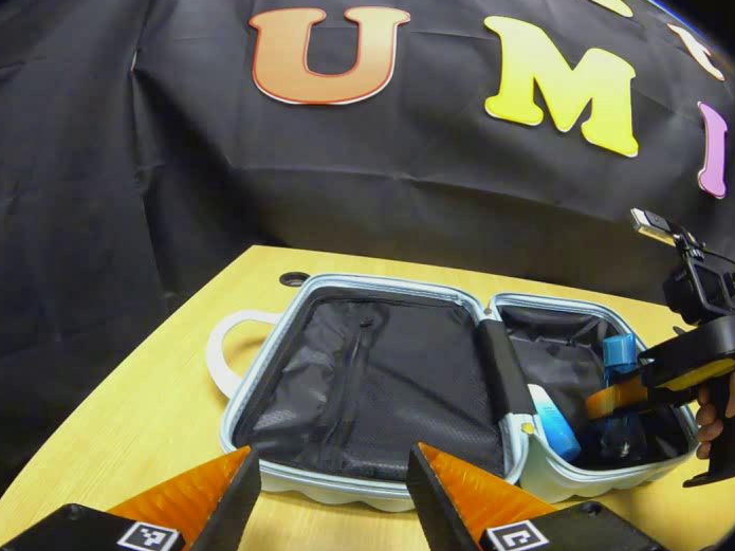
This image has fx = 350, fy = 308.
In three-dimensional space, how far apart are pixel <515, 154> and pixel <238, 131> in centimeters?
Around 51.4 centimetres, point to point.
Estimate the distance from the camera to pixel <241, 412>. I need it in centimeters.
About 20.3 centimetres.
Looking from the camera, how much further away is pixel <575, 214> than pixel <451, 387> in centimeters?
About 29.6 centimetres further away.
